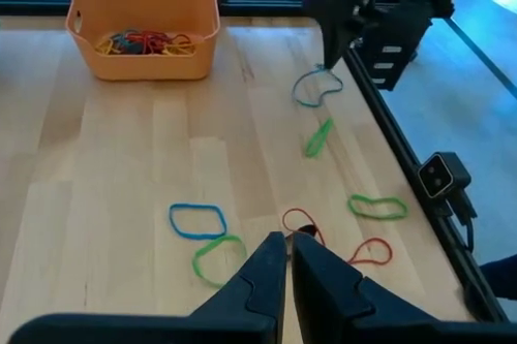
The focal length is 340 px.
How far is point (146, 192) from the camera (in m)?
0.394
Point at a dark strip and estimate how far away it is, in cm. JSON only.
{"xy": [502, 76], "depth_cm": 206.3}
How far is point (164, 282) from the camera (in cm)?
33.7
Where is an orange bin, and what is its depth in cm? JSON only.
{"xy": [99, 19], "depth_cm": 52.9}
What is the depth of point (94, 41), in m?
0.527
